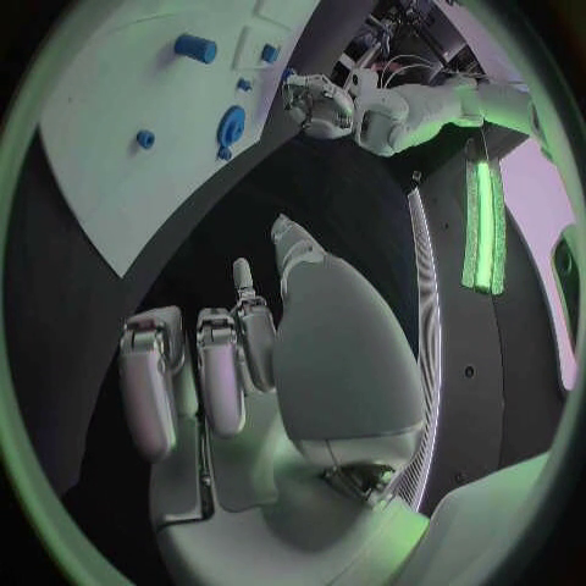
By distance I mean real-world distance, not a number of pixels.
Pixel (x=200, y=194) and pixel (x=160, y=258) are 0.127m apart.
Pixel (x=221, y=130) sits 0.196m from the camera.
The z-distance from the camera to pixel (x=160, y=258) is 0.256m.
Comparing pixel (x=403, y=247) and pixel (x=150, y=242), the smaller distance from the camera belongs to pixel (x=150, y=242).
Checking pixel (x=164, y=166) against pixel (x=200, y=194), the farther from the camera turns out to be pixel (x=200, y=194).
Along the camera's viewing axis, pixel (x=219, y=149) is 0.234m out.
